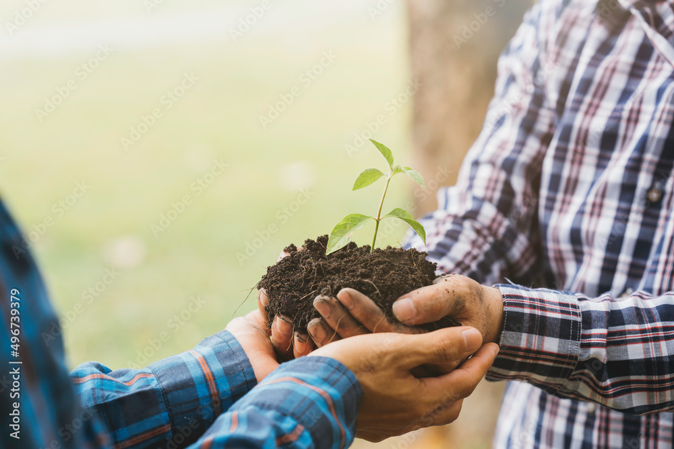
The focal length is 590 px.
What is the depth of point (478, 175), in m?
0.70
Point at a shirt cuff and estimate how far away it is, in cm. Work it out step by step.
Pixel: (538, 336)
Endpoints: (535, 384), (542, 289)
Size in pixels = sqrt((542 - 535)^2 + (384 - 289)^2) = 95 px
Real size ≈ 8.5 cm
Distance from the camera = focal length * real size / size in pixels = 590 * 8.5 / 95 = 52.8 cm
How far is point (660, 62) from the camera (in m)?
0.62
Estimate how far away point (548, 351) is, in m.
0.52
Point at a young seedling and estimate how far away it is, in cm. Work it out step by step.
Pixel: (362, 219)
Endpoints: (327, 254), (405, 167)
Size in pixels = sqrt((405 - 327)^2 + (254 - 167)^2) = 117 px
Real size ≈ 10.7 cm
Distance from the camera = focal length * real size / size in pixels = 590 * 10.7 / 117 = 54.0 cm
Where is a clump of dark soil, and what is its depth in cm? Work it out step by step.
Pixel: (340, 274)
Endpoints: (257, 285), (435, 272)
Size in pixels = sqrt((435 - 257)^2 + (285 - 272)^2) = 178 px
Real size ≈ 15.8 cm
Distance from the camera = focal length * real size / size in pixels = 590 * 15.8 / 178 = 52.4 cm
